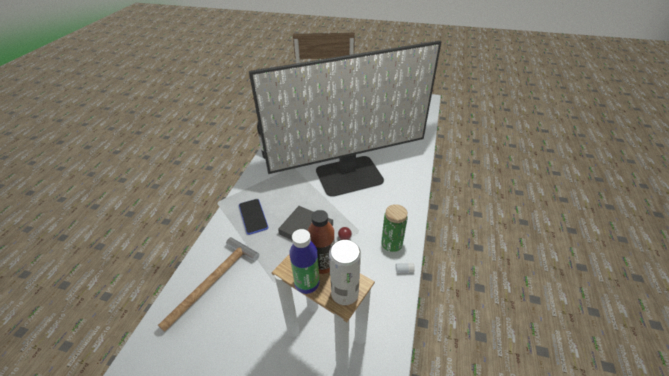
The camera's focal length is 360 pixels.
From the viewpoint of this photo, the hammer at pixel (210, 280) is 0.99 m away.
The battery at pixel (405, 268) is at a depth of 1.01 m.
From the viewpoint of this photo, the monitor at pixel (344, 111) is 1.13 m away.
